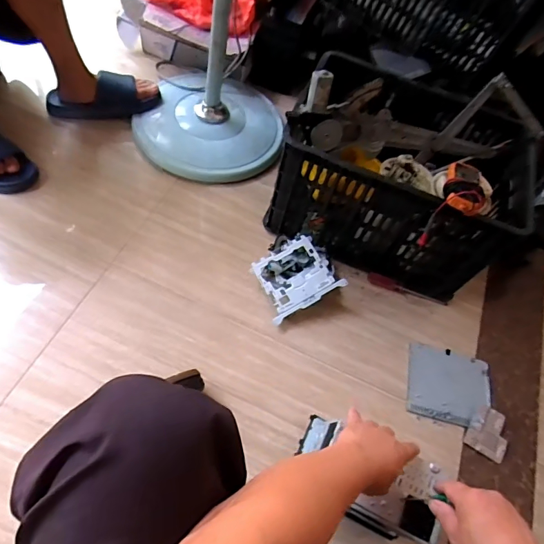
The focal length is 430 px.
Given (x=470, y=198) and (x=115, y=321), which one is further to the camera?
(x=115, y=321)

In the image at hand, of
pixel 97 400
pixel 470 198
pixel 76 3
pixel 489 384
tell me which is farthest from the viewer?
pixel 76 3

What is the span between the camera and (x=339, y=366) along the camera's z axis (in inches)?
35.23

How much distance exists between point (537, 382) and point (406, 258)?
415 millimetres

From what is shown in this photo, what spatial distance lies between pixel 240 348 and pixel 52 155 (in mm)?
674

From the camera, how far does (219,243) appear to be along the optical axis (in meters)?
0.975

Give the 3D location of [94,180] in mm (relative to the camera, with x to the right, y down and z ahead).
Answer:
(-427, -220, 1030)

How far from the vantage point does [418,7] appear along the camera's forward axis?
1.023 meters

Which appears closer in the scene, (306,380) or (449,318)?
(306,380)

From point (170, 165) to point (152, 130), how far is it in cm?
11.9

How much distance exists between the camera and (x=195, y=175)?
107.0 cm

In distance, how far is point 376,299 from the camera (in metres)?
0.981

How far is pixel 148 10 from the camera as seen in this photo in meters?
1.173

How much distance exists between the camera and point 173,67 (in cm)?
126.5

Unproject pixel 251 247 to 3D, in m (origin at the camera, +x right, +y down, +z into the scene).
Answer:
(-0.046, -0.055, 0.967)

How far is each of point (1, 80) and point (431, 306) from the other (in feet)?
4.174

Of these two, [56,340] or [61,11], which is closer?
[56,340]

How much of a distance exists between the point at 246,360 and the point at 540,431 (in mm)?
652

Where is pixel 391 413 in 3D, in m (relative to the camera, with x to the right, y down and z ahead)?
(0.240, 0.283, 0.857)

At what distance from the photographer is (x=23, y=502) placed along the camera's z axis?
1.032 ft

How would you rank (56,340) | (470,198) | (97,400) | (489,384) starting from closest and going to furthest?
1. (97,400)
2. (470,198)
3. (56,340)
4. (489,384)

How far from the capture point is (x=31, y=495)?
31.0 cm

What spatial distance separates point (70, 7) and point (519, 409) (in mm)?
1616
